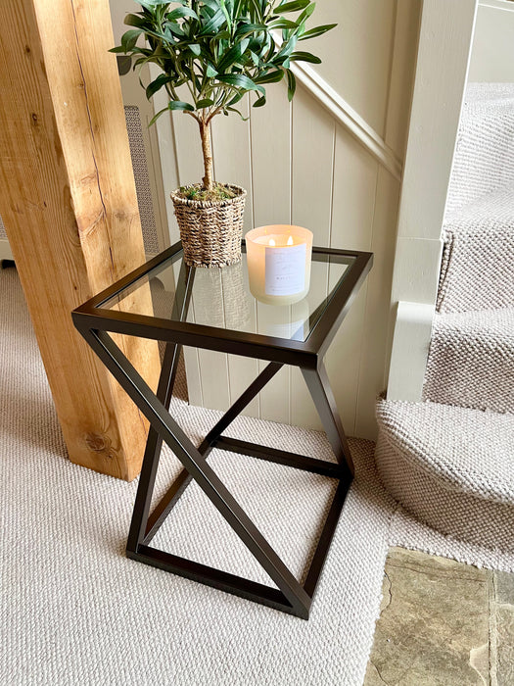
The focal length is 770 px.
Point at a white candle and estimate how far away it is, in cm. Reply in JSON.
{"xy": [279, 263], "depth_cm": 109.9}
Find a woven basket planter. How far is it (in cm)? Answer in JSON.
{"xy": [210, 228], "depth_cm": 117.1}
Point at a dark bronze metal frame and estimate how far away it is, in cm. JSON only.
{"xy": [193, 455], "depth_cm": 117.4}
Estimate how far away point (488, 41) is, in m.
1.608
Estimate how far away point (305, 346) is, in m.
0.986
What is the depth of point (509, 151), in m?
1.415
